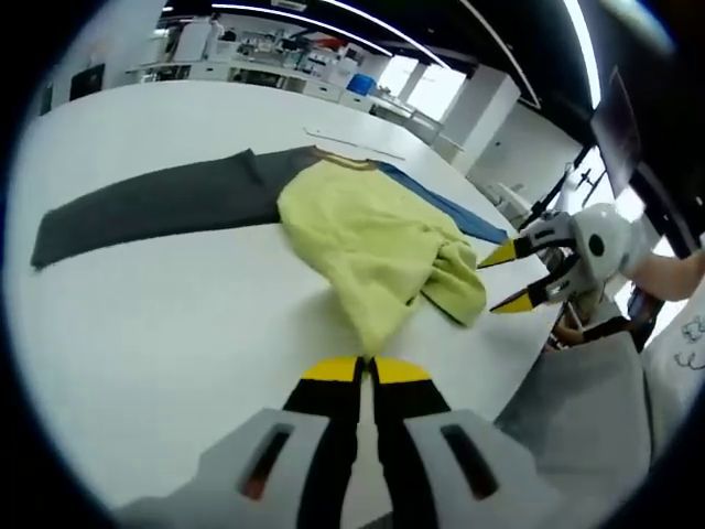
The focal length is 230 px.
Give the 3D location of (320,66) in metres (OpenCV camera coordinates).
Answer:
(-1.098, -4.891, 4.372)

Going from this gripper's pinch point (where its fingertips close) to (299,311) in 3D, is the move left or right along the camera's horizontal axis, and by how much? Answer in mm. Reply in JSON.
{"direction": "left", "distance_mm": 46}

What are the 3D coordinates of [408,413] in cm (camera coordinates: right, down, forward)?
(1.5, 5.3, 6.4)

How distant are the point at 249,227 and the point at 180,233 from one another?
7.1cm

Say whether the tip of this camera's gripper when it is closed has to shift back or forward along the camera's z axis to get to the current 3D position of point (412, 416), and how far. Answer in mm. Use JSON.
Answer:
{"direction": "back", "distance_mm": 62}

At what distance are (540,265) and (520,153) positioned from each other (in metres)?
4.78

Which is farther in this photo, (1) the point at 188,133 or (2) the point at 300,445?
(1) the point at 188,133

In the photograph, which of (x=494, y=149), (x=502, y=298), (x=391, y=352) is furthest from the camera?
(x=494, y=149)

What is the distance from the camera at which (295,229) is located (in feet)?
0.72

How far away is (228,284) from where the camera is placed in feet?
0.51

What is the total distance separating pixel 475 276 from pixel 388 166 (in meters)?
0.31

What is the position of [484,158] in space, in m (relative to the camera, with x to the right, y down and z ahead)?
(2.788, -2.293, 4.465)

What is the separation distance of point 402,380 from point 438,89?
6.48m

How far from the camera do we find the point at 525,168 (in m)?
3.74

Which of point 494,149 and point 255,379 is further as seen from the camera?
point 494,149

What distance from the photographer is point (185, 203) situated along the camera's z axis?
183mm

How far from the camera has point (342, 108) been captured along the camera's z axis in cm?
87.2

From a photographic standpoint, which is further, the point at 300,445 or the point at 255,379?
the point at 255,379

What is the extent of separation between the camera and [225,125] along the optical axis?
339 millimetres

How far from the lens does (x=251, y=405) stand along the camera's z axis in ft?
0.36

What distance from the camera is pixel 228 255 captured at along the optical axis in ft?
0.57

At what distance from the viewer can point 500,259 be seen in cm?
24.2

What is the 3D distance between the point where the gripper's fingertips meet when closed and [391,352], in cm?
6.8

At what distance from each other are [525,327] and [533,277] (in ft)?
0.87

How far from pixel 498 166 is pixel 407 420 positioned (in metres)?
5.54

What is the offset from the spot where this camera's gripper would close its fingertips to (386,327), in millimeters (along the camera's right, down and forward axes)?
(16, -10, 7)

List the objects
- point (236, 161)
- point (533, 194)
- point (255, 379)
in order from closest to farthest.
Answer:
point (255, 379)
point (236, 161)
point (533, 194)
